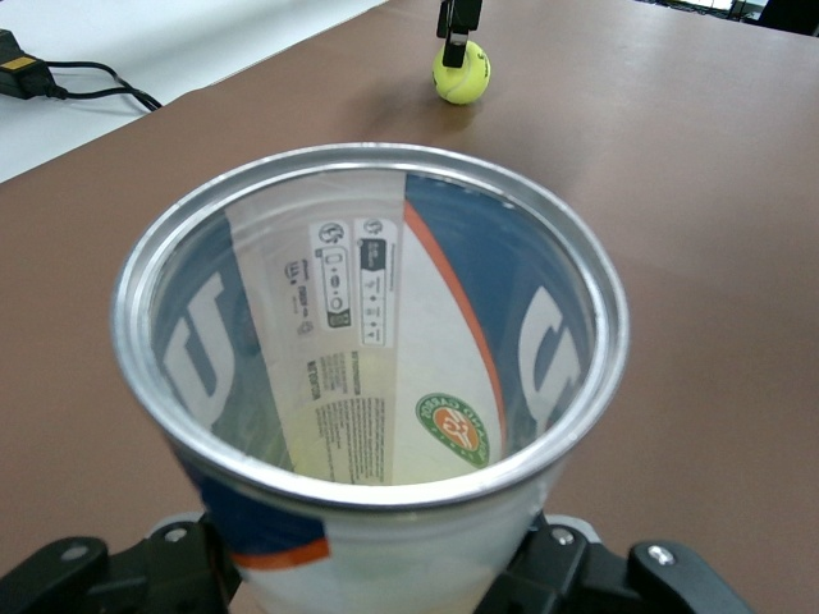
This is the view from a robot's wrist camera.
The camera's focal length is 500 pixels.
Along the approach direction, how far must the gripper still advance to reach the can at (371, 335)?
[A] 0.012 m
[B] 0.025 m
A
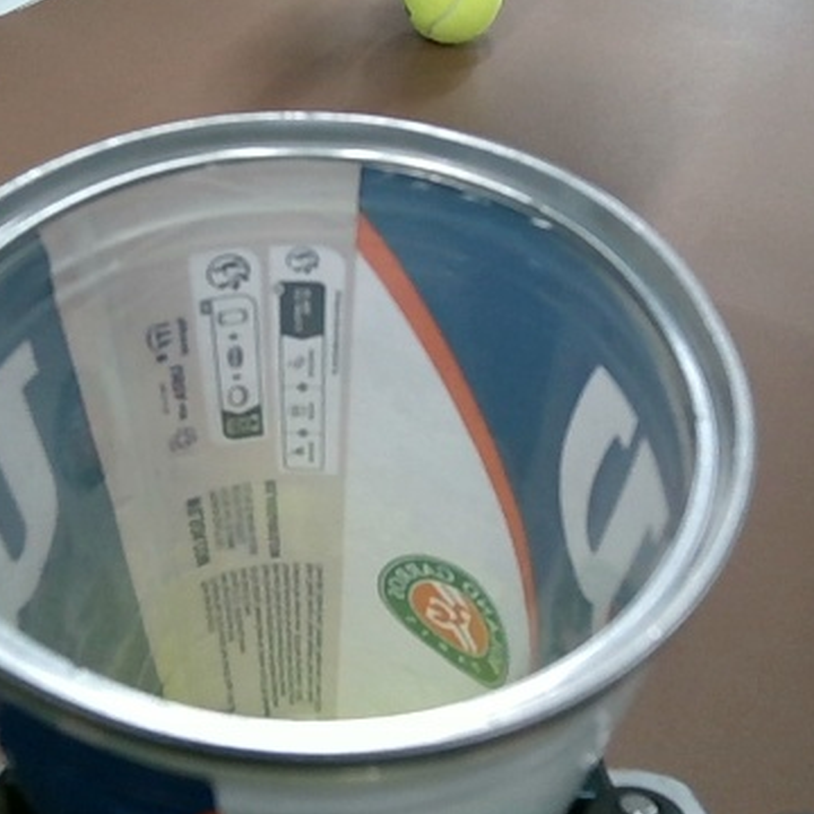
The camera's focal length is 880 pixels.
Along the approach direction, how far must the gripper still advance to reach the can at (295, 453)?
0.012 m
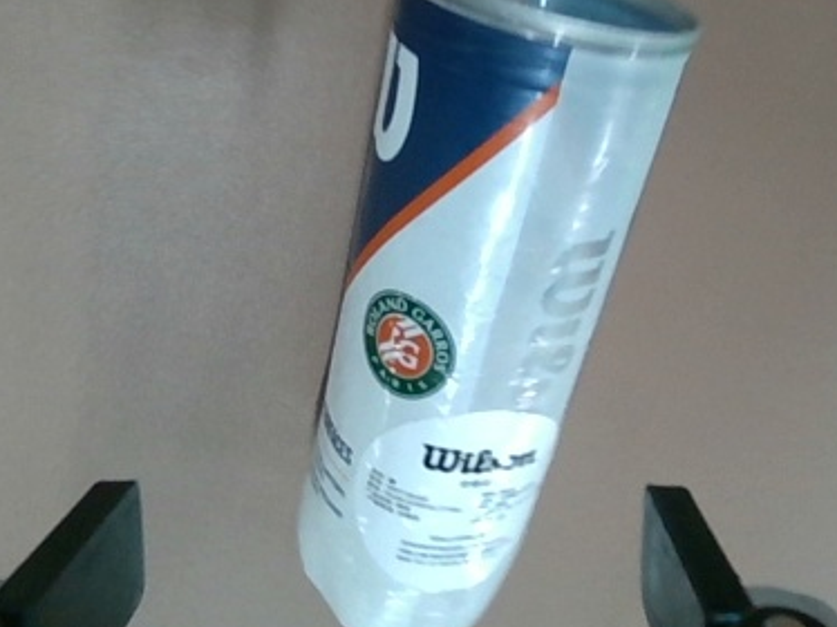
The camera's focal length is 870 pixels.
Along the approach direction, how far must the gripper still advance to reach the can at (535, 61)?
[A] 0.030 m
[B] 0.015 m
A
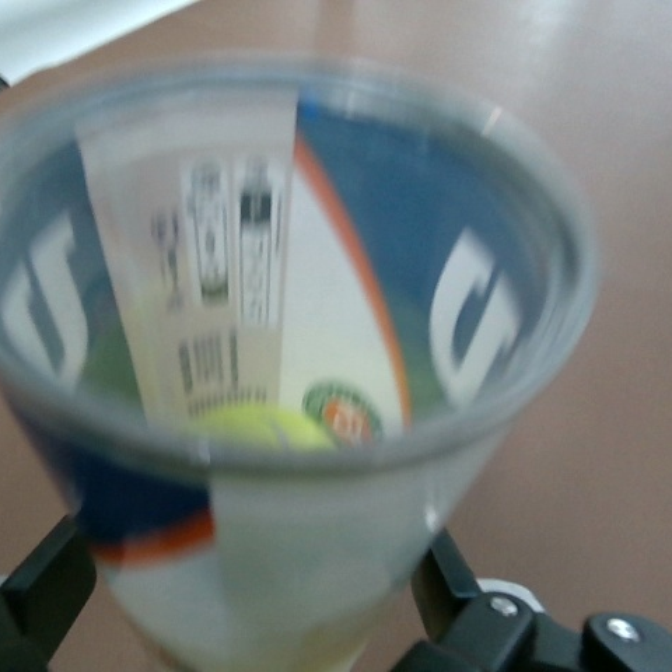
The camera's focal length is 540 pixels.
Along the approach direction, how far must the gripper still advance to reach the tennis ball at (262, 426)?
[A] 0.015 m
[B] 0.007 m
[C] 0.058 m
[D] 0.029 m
C
